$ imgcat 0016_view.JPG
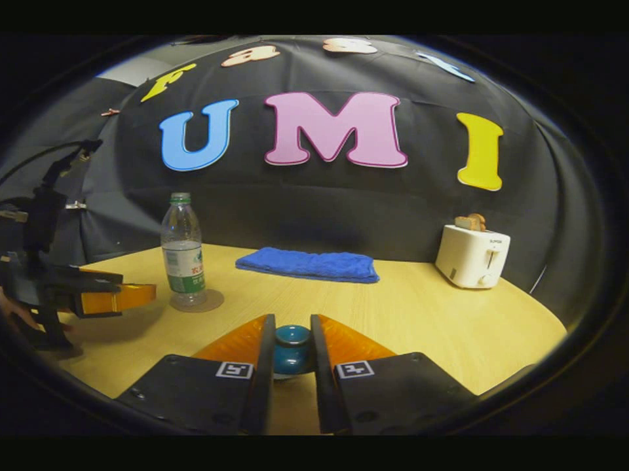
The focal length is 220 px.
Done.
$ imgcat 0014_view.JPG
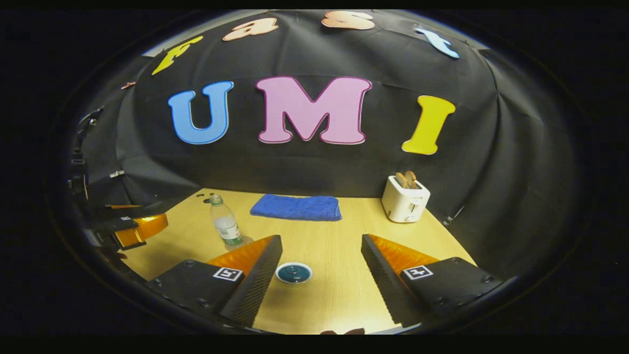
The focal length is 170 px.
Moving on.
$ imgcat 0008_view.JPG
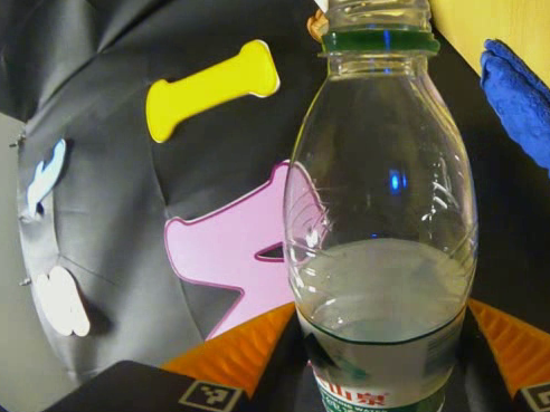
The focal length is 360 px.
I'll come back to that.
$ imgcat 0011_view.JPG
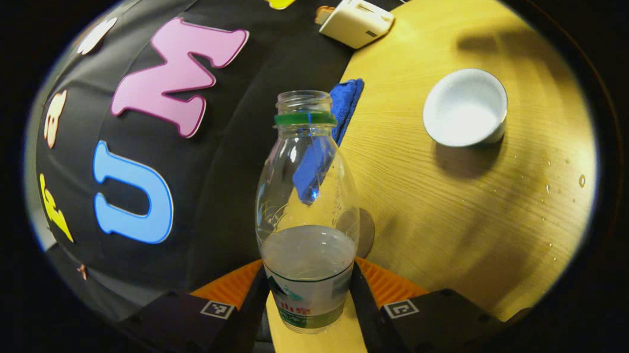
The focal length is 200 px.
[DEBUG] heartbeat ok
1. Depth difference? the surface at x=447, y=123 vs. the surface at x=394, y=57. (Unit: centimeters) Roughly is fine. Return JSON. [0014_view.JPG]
{"answer_cm": 7}
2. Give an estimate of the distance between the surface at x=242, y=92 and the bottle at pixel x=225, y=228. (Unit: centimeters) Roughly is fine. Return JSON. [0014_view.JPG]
{"answer_cm": 54}
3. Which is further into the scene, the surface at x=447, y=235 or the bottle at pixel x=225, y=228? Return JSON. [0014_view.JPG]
{"answer": "surface at x=447, y=235"}
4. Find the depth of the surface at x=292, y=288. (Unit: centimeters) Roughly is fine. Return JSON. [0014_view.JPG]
{"answer_cm": 32}
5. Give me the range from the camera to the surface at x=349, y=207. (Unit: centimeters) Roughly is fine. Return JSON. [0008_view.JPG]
{"answer_cm": 9}
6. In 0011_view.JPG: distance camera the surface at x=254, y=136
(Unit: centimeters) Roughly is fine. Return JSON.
{"answer_cm": 49}
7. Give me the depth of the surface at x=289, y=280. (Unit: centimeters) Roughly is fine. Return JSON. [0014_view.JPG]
{"answer_cm": 34}
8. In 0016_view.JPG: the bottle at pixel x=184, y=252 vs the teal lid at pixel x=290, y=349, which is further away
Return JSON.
{"answer": "bottle"}
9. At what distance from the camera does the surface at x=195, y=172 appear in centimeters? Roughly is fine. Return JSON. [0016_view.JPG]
{"answer_cm": 60}
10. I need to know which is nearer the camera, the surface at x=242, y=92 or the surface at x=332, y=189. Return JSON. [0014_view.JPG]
{"answer": "surface at x=242, y=92"}
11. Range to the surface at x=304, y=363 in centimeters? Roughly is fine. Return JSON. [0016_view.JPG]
{"answer_cm": 10}
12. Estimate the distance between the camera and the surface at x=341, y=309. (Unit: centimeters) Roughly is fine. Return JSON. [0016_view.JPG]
{"answer_cm": 33}
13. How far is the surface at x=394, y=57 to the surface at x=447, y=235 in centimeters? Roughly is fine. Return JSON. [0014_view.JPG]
{"answer_cm": 80}
